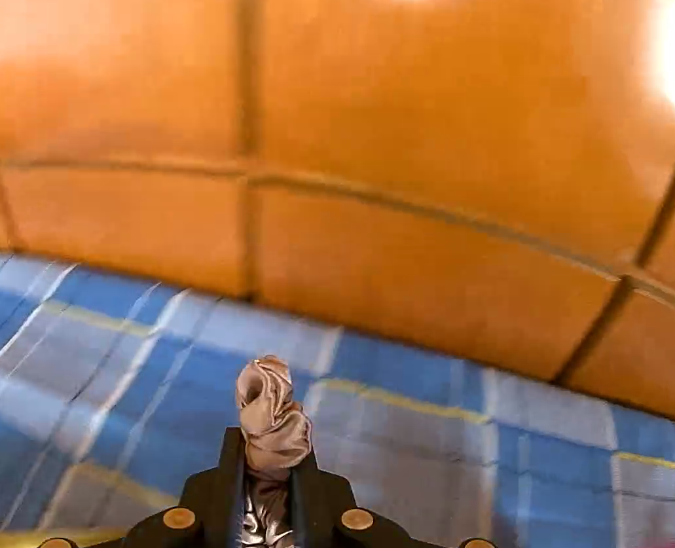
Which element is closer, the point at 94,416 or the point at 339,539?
the point at 339,539

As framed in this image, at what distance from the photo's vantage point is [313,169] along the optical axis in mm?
336

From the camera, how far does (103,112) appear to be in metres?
0.324

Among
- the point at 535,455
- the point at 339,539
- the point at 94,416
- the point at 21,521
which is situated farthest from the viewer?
the point at 535,455

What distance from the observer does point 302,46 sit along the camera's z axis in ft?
0.893

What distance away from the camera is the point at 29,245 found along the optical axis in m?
0.462

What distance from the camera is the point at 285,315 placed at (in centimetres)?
43.0

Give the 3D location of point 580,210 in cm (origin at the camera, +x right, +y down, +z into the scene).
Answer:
(21.3, -6.2, 30.2)

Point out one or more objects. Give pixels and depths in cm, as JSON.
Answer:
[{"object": "grey scrunchie", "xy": [272, 423], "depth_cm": 9.6}, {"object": "blue plaid sheet", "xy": [18, 374], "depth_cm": 31.3}]

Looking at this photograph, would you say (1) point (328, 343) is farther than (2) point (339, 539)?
Yes

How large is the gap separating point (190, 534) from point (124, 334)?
0.368 meters

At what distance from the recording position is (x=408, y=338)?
0.428 metres

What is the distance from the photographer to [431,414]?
0.353 meters

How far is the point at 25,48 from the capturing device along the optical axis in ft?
0.911

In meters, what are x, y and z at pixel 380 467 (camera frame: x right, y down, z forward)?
(0.040, 0.157, 0.305)

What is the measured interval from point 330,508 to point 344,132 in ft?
0.938

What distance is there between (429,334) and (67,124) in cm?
44.7

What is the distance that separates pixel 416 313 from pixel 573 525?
0.271m
